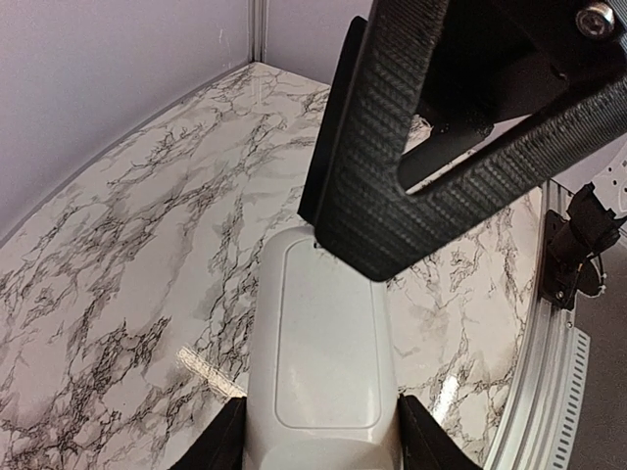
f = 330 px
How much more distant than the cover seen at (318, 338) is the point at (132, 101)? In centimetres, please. 42.5
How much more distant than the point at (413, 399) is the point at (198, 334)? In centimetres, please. 24.7
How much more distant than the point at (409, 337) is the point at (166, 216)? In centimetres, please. 6.2
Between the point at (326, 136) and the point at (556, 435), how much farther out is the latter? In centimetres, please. 18.1
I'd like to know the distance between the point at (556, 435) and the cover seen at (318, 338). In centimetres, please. 41.3
